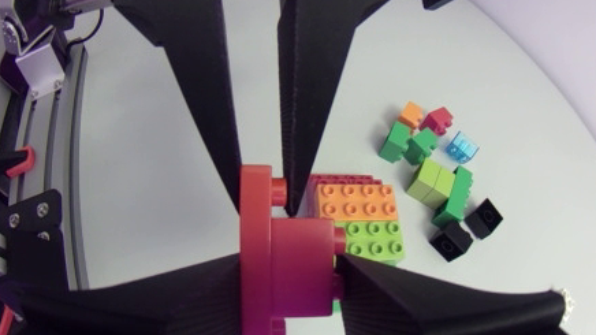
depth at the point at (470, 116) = 39 cm
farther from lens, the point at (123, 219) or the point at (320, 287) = The point at (123, 219)
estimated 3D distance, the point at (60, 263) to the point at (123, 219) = 8 cm
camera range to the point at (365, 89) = 39 cm
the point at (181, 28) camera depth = 7 cm
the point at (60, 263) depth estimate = 19 cm
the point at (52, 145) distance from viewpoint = 26 cm
